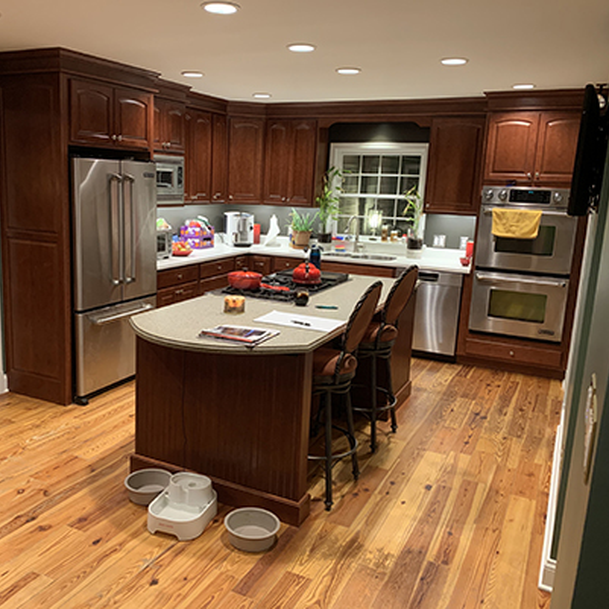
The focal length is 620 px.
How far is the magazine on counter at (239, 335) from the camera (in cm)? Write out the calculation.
Edge pixels: (202, 330), (271, 338)
Real size ≈ 31.4 cm
Apparent size = √((271 − 202)² + (338 − 330)²) = 69 px
Distance = focal length × real size ÷ apparent size = 620 × 31.4 ÷ 69 = 282.1 cm
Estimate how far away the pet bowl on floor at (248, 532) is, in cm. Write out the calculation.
Edge pixels: (223, 525), (280, 525)
Real size ≈ 25.4 cm
Apparent size = 280 − 223 = 57 px
Distance = focal length × real size ÷ apparent size = 620 × 25.4 ÷ 57 = 276.3 cm
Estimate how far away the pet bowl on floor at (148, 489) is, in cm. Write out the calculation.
Edge pixels: (123, 484), (168, 484)
Real size ≈ 22.3 cm
Apparent size = 168 − 123 = 45 px
Distance = focal length × real size ÷ apparent size = 620 × 22.3 ÷ 45 = 307.2 cm
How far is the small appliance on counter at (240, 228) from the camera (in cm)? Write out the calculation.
Edge pixels: (237, 211), (237, 245)
Real size ≈ 35.4 cm
Apparent size = 245 − 211 = 34 px
Distance = focal length × real size ÷ apparent size = 620 × 35.4 ÷ 34 = 645.5 cm
